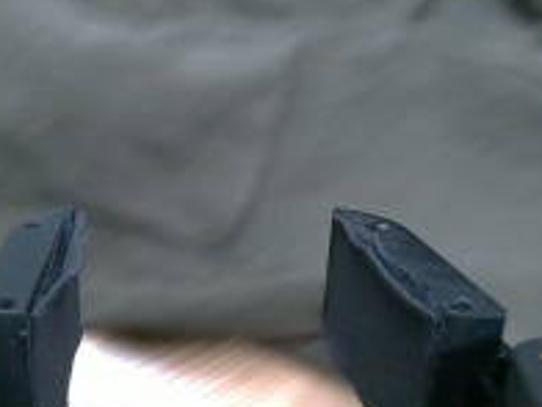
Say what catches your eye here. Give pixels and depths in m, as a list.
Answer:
- cloth [230,170]: 0.202 m

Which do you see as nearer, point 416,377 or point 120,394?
point 416,377

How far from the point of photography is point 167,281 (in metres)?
0.175

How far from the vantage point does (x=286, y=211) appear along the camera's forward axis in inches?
8.05

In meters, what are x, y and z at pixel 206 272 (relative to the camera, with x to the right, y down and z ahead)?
(-0.020, 0.021, 0.182)

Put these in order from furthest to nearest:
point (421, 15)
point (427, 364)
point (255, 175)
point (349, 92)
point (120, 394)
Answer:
point (421, 15) → point (349, 92) → point (255, 175) → point (120, 394) → point (427, 364)

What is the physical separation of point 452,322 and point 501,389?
0.033ft

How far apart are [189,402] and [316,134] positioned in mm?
117

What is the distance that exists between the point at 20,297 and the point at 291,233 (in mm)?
132

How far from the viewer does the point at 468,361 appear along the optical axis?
0.078 metres

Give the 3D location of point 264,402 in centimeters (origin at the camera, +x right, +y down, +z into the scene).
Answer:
(-0.2, 5.0, 15.1)

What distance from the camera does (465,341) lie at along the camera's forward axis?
3.04 inches

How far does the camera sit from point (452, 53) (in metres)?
0.273

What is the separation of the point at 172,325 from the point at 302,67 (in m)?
0.119

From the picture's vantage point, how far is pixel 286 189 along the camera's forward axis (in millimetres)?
210

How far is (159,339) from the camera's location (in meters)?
0.169

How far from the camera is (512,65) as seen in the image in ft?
0.908

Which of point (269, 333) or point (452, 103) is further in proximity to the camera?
point (452, 103)
